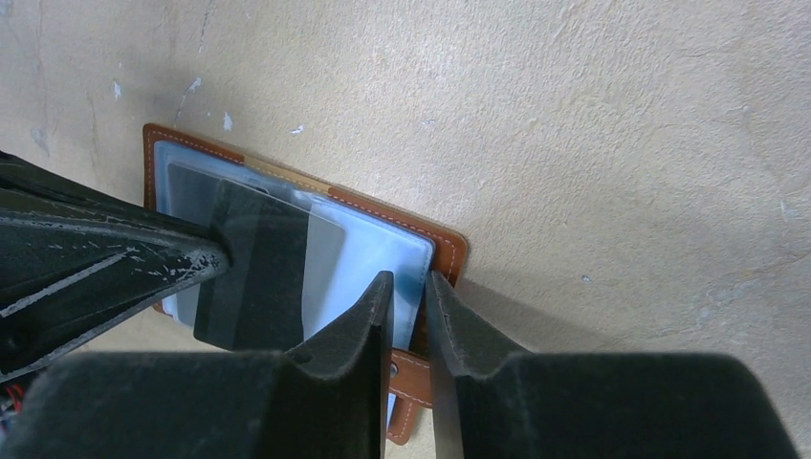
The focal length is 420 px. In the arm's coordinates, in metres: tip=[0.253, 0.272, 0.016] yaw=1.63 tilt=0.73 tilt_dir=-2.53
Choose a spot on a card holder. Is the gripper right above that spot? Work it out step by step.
Card holder: pixel (364, 238)
Where the gripper would land: (412, 275)
Gap right in the image ≈ -0.020 m
Gap up in the image ≈ 0.011 m
Image right, in the arm's axes = (cos(yaw), sin(yaw)) = (cos(1.63), sin(1.63)) = (-0.059, 0.998)
Image up, in the arm's axes = (-sin(yaw), cos(yaw)) = (-0.998, -0.059)
Move = gap right × image right + gap up × image up = -0.020 × (-0.059, 0.998) + 0.011 × (-0.998, -0.059) = (-0.010, -0.021) m
Target = tip + move = (0.253, 0.272) + (-0.010, -0.021) = (0.243, 0.251) m
Length of the move = √((-0.010)² + (-0.021)²) = 0.023 m
Lined up (within 0.02 m)? 0.023 ≥ 0.02, so no
